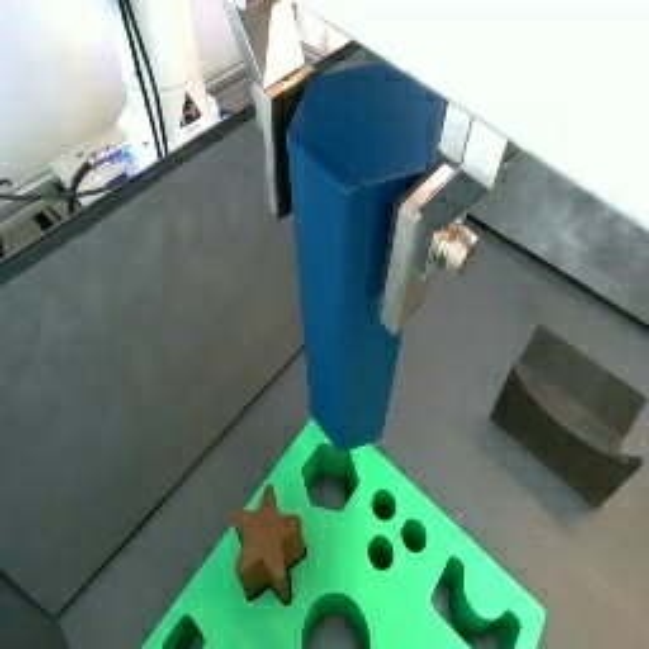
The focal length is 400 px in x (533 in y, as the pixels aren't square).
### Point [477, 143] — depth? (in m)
roughly 0.091 metres

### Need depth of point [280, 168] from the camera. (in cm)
roughly 14.9 centimetres

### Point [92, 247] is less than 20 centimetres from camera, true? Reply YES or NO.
NO

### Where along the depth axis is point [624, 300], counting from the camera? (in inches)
roughly 20.4 inches

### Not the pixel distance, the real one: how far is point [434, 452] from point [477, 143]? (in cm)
roughly 37.8 centimetres

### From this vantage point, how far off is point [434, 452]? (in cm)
roughly 43.3 centimetres

